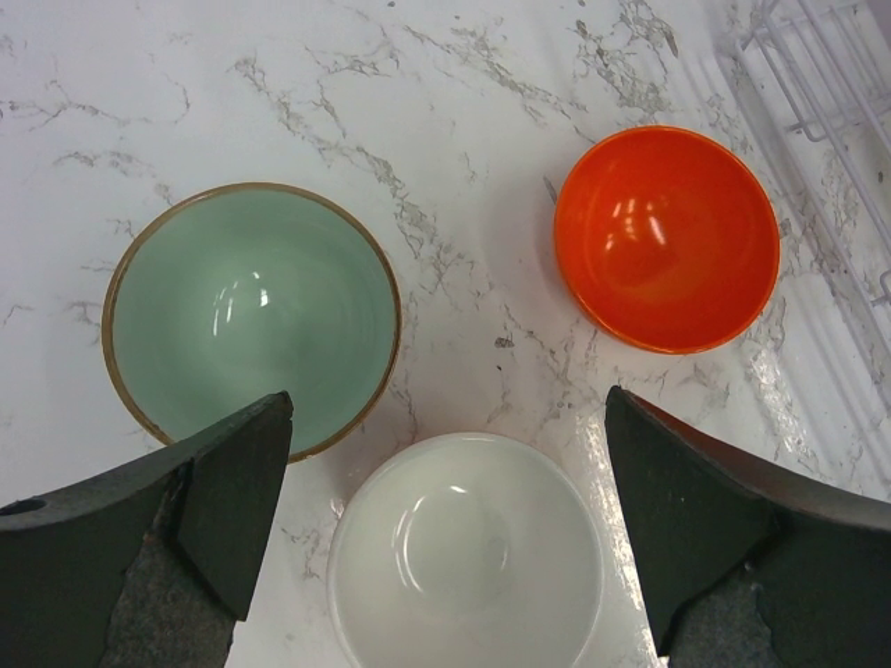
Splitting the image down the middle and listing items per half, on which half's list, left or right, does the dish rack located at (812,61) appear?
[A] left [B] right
[B]
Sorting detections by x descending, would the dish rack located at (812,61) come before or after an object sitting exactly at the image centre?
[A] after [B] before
[B]
